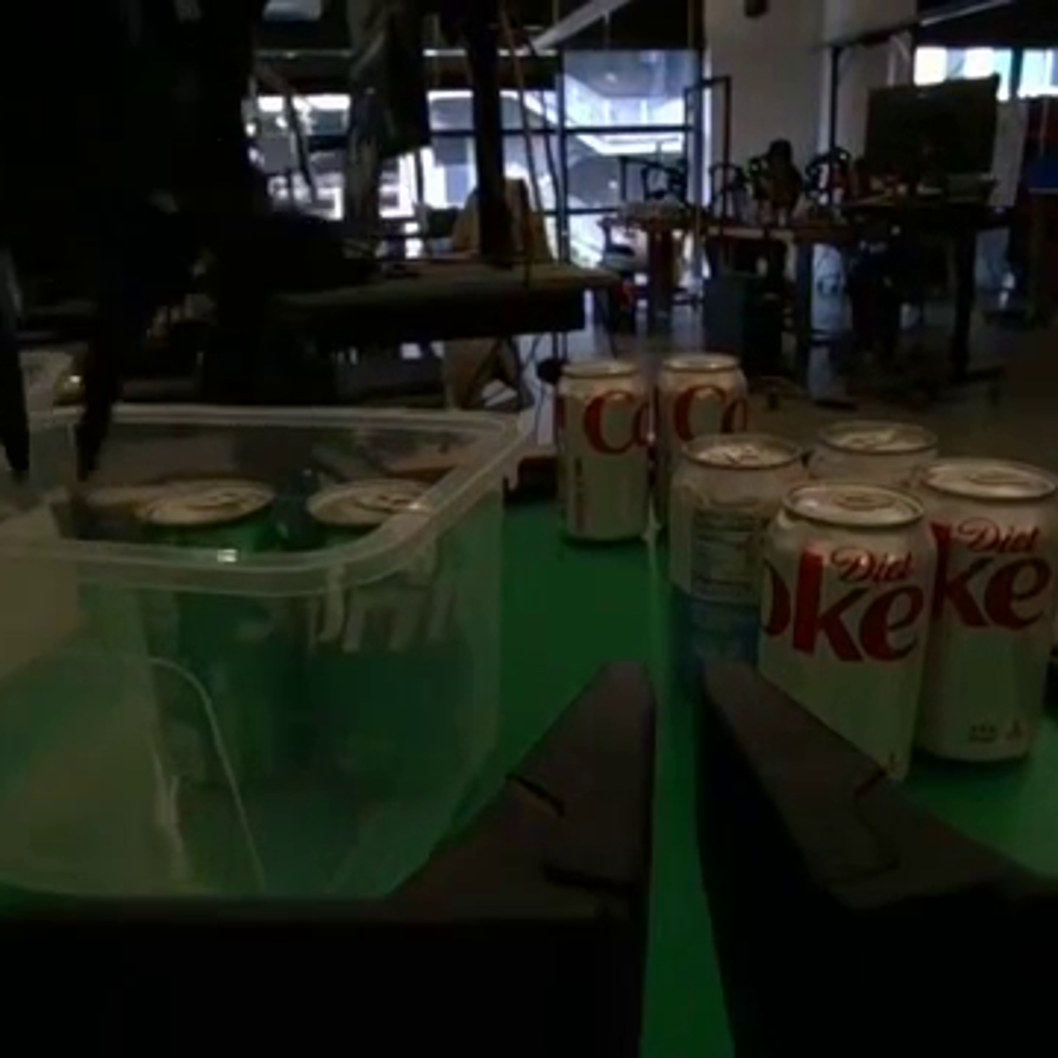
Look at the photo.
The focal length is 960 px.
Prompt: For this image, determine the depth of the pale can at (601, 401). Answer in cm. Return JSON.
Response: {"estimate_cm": 64.2}

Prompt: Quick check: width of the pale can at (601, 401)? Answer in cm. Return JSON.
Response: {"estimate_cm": 6.1}

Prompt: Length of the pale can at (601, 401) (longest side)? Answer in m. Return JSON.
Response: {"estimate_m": 0.121}

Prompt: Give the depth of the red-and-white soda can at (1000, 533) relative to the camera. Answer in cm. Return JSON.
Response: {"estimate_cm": 36.7}

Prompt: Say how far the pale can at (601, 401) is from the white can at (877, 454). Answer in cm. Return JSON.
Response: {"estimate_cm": 24.3}

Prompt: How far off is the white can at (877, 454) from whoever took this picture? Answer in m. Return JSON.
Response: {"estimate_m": 0.435}

